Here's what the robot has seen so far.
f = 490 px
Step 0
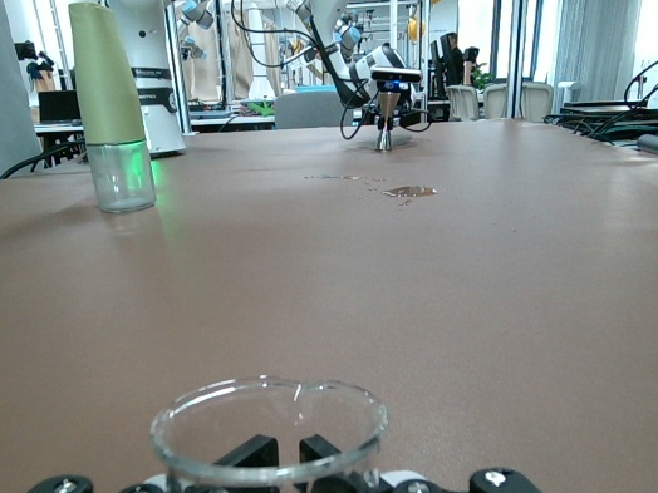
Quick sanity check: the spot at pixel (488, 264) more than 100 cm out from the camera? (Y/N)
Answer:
N
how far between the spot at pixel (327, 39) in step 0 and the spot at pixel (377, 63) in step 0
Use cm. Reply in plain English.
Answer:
About 14.0 cm apart.
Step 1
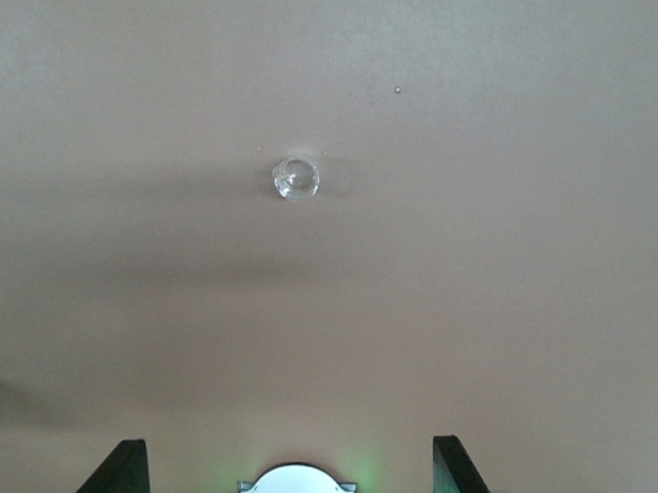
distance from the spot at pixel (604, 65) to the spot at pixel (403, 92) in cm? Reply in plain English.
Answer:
It's about 24.0 cm.
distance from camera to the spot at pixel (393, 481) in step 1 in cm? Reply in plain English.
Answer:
About 75.9 cm.
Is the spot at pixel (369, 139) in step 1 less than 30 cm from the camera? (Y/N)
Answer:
N
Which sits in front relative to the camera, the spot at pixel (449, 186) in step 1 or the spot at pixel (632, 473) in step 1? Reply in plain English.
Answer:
The closer one is the spot at pixel (449, 186) in step 1.
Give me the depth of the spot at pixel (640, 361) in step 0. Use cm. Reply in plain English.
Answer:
Maybe 24.5 cm.
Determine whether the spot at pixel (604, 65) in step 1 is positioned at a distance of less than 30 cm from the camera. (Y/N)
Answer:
N
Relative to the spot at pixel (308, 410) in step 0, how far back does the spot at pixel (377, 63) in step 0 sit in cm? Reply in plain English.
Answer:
About 89.2 cm.
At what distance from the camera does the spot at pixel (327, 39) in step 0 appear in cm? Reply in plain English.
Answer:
I'd estimate 108.6 cm.
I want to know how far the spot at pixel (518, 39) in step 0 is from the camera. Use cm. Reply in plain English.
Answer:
About 160.2 cm from the camera.
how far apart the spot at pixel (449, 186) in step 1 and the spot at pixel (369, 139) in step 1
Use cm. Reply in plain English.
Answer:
It's about 11.7 cm.
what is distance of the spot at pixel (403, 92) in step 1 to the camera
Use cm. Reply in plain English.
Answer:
Close to 59.0 cm.
